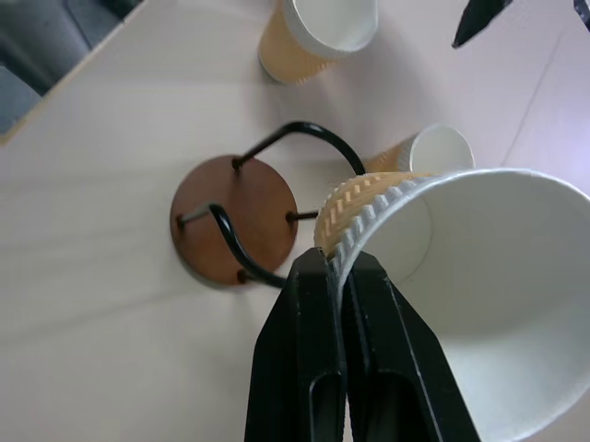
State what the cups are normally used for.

Holding drinks

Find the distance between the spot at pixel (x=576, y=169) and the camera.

Looks like 21.0 inches.

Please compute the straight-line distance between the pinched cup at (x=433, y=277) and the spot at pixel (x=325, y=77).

~10.4 inches

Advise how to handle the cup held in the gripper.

Grip it lightly by the side so that its thin wall isn't crushed.

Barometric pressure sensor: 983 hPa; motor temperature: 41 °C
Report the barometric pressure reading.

The barometric pressure is 983 hPa.

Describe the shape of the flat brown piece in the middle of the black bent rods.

A round disc

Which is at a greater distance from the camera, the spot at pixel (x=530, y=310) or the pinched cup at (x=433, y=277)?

The pinched cup at (x=433, y=277) lies farther out.

